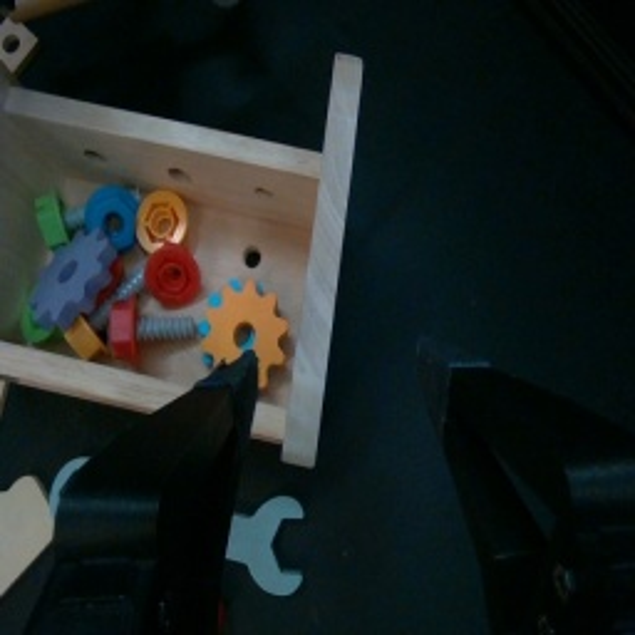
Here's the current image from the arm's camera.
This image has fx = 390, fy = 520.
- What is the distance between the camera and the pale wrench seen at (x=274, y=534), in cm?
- 24.6 centimeters
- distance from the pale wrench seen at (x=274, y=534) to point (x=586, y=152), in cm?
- 31.8 centimeters
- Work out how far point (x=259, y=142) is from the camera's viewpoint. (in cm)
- 21.4 centimeters
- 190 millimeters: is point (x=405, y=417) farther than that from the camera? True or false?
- true
